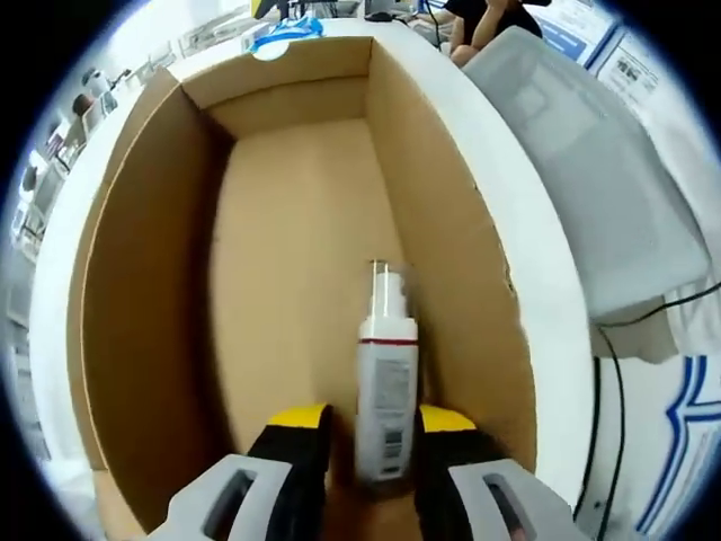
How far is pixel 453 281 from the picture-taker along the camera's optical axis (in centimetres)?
9.1

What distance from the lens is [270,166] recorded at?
0.157 metres

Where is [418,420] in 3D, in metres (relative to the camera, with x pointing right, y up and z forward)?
(0.020, -0.056, 0.091)

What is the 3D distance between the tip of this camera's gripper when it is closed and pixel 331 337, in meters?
0.033

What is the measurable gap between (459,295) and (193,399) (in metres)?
0.154

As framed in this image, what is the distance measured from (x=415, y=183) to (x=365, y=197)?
5.4 cm

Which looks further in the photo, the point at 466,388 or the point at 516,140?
the point at 516,140

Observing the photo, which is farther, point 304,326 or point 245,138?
point 245,138

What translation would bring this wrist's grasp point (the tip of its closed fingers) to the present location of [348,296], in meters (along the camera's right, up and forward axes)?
(-0.011, 0.048, 0.015)

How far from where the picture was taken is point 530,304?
6.09 inches

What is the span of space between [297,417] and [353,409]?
0.045 meters

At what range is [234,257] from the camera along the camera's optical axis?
13.9cm

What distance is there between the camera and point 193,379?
0.107 metres

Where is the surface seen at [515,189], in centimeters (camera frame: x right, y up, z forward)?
(13.6, 9.7, 18.1)

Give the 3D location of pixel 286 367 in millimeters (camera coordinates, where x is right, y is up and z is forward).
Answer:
(-50, -44, 128)

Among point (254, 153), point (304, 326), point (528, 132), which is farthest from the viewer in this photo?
point (528, 132)

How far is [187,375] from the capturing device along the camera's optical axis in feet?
0.336

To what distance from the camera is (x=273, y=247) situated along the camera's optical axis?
14.3 cm

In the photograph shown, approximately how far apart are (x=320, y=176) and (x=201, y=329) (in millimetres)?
136

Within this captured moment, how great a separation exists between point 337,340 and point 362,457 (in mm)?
67

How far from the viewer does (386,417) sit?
89 mm

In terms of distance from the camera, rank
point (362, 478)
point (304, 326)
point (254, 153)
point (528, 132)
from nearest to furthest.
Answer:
point (362, 478), point (304, 326), point (254, 153), point (528, 132)

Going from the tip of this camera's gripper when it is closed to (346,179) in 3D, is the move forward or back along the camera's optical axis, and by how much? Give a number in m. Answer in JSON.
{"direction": "forward", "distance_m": 0.034}

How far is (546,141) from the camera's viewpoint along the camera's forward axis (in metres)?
0.183

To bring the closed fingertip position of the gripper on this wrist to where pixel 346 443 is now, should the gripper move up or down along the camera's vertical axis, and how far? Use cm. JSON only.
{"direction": "down", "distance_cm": 3.8}

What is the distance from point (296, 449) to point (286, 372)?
6.7cm
